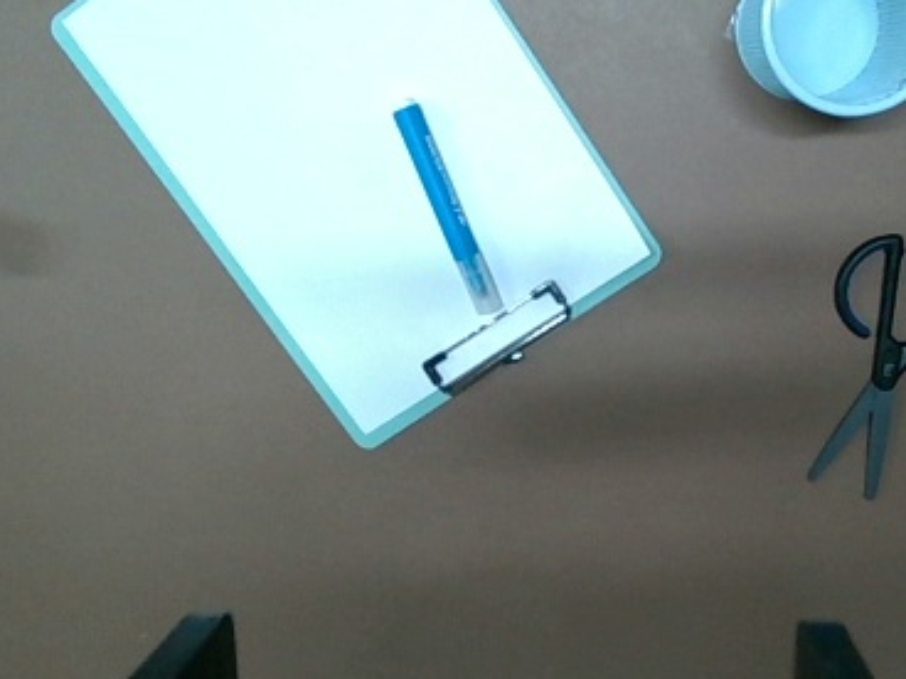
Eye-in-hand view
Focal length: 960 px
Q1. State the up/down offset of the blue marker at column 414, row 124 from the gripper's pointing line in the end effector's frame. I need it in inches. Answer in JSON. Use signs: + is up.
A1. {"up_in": 4.5}

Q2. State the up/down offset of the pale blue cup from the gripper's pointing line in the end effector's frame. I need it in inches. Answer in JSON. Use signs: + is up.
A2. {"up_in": 6.5}

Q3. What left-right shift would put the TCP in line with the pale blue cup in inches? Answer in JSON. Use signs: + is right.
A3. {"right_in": 6.1}

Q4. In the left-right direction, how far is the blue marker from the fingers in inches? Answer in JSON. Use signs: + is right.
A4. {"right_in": -3.2}

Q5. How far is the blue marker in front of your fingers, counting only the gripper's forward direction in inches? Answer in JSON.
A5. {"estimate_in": 15.4}

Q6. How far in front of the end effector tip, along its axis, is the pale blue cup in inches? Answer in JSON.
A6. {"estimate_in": 15.2}

